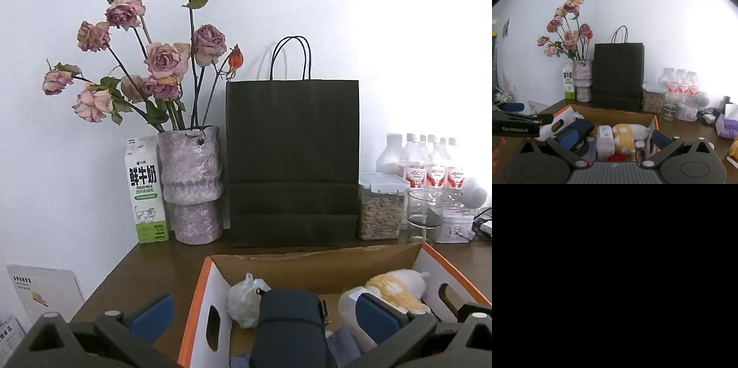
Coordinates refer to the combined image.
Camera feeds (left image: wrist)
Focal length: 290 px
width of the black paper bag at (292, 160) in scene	9.8 in
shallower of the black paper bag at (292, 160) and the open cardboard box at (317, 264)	The open cardboard box
